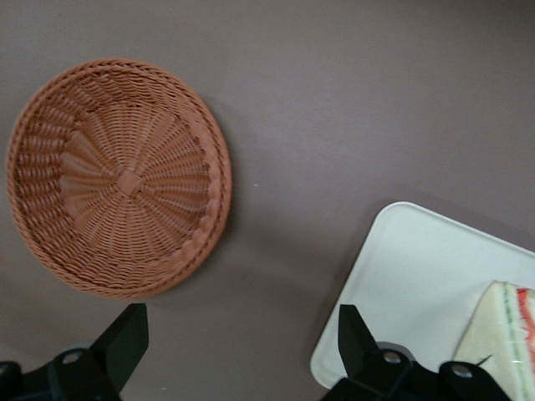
Given the wrist camera frame, should the end effector be moved up or down to point directly at the sandwich at pixel [501, 334]?
down

How far must I push the gripper forward so the fingertips line up with the sandwich at pixel [501, 334] in mm?
186

Could you tell me how far to the left or right the basket at pixel [117, 175] is from the fingers in mm?
191 to the left

